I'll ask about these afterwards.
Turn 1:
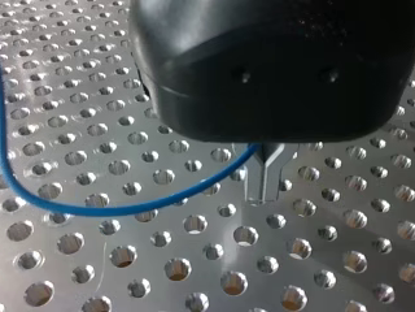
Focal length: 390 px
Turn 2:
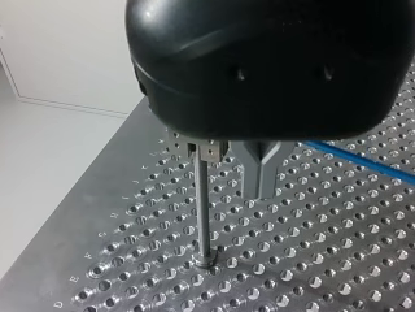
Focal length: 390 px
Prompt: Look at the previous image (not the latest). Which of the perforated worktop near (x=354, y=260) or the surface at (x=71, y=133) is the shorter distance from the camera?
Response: perforated worktop near (x=354, y=260)

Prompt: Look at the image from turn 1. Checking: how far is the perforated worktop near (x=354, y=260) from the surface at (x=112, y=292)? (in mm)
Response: 86

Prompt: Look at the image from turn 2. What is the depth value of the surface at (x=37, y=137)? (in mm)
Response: 1521

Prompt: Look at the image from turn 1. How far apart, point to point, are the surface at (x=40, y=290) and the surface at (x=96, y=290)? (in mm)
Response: 19

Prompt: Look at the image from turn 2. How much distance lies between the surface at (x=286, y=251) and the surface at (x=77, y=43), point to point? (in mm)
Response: 1311

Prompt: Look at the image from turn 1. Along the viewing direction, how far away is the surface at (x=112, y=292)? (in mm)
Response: 132

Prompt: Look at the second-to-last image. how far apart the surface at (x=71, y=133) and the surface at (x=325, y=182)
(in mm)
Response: 117

